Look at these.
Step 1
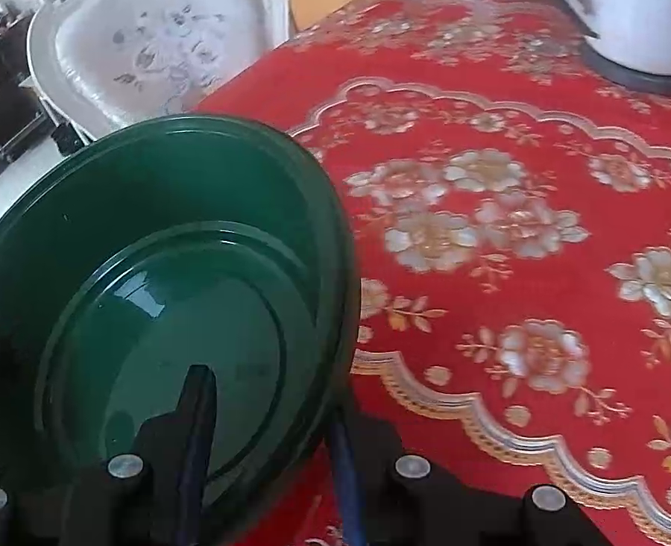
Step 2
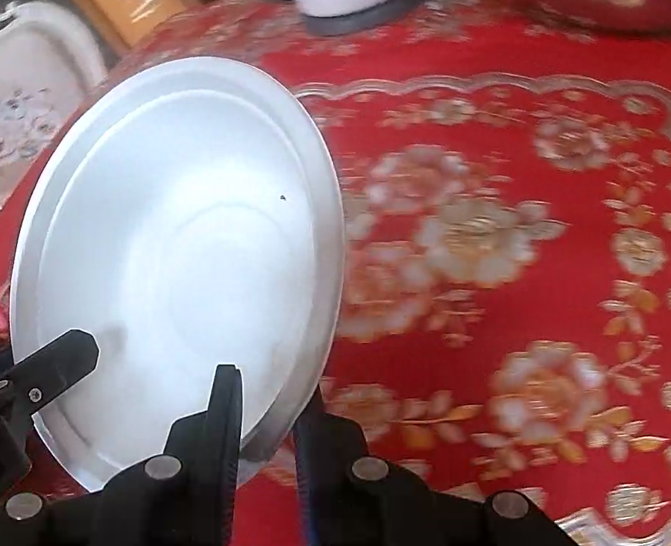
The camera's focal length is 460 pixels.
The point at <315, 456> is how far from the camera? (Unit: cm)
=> 9.0 cm.
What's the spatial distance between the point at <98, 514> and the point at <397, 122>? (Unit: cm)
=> 28.4 cm.
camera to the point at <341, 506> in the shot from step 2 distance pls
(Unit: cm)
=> 7.7 cm.
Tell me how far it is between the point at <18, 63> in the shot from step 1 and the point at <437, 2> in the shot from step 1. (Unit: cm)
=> 302.7 cm.
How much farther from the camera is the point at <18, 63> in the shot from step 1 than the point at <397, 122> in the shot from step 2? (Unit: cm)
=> 201.8 cm.
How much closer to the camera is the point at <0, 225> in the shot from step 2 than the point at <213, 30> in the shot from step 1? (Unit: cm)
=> 25.5 cm.
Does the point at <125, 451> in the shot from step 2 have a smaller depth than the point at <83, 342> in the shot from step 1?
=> Yes.
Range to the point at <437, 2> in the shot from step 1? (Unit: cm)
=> 56.0 cm.
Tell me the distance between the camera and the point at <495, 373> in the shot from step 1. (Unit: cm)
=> 22.5 cm.
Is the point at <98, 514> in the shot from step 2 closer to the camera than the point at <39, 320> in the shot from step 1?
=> Yes.
